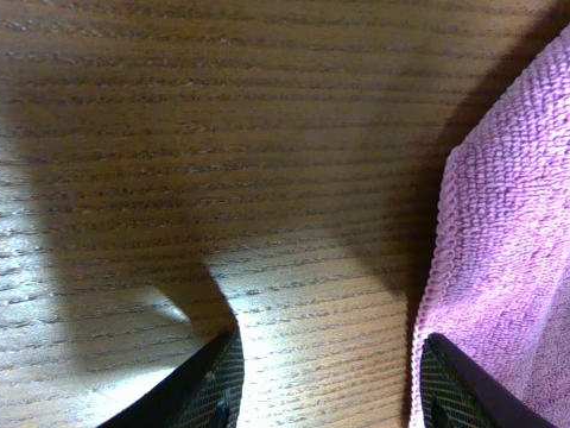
Sideways adjustment for the purple terry cloth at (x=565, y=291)?
=> Probably 83 mm right.
How far in front of the end effector tip, along its axis, is the purple terry cloth?
=> Around 36 mm forward.
